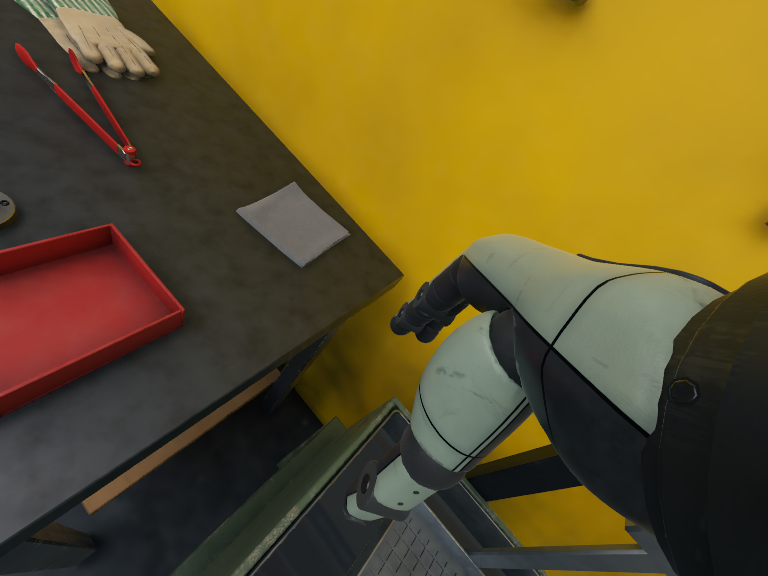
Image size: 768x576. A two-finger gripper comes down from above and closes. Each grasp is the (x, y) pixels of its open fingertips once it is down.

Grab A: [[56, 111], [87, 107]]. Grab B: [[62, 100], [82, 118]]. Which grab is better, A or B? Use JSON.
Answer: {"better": "A", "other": "too_narrow"}

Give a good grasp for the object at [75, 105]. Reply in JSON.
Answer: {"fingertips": [[76, 130], [88, 109]]}

